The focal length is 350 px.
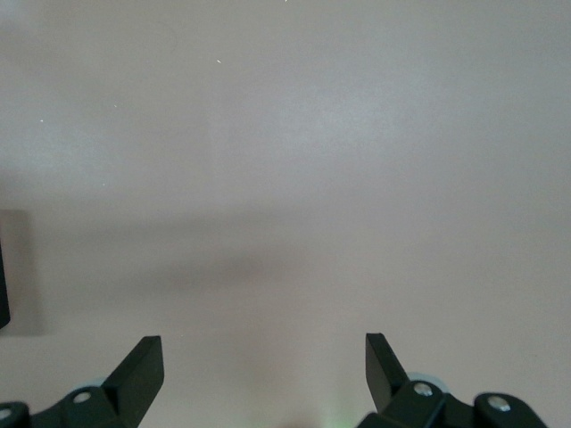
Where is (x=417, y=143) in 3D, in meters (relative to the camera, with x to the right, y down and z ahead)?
(0.230, -0.128, 0.608)

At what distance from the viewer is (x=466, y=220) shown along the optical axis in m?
0.629

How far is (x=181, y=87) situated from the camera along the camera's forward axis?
596 mm

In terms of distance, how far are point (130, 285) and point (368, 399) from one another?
518 mm

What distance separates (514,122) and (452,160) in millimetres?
123

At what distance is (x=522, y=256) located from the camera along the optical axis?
0.638m

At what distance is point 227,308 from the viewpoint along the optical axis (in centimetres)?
65.8

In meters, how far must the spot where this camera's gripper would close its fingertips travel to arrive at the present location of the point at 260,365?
0.565

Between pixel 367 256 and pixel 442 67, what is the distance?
0.355 m

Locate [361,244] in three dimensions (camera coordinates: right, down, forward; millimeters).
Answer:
(136, 54, 637)

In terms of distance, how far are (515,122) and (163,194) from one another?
63.7 centimetres

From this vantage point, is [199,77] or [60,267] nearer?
[199,77]

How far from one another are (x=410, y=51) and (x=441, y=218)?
0.298 metres

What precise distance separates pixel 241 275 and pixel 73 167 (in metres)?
0.360

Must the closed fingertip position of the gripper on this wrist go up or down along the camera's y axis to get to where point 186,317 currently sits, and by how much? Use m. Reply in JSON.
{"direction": "down", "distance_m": 0.137}

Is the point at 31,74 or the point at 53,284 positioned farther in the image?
the point at 53,284

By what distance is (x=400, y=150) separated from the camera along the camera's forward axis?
61.0cm

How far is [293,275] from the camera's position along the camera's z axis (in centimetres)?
64.7

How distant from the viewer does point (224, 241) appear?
2.091 feet

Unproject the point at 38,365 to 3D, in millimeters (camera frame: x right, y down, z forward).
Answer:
(-494, 297, 678)

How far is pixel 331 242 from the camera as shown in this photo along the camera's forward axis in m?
0.636

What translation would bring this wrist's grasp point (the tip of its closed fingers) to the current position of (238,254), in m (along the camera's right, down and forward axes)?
(-0.080, 0.013, 0.478)

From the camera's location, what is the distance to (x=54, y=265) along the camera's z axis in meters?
0.646

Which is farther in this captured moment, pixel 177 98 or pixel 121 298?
pixel 121 298

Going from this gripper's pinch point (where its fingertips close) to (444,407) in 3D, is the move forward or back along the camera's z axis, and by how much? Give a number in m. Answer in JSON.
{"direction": "back", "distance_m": 0.066}
